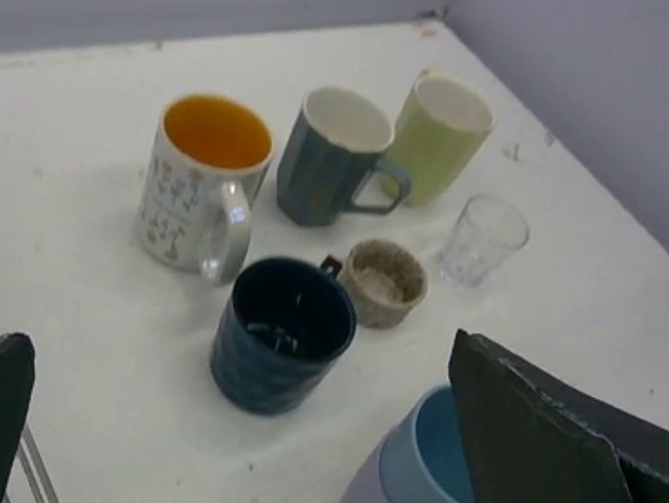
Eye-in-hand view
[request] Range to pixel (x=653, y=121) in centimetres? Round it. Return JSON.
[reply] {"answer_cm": 88}
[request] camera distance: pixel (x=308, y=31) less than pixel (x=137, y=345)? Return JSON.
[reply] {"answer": false}
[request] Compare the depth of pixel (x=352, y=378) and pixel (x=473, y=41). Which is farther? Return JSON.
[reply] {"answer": "pixel (x=473, y=41)"}
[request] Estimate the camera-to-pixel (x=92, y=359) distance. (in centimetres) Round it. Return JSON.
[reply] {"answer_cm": 50}
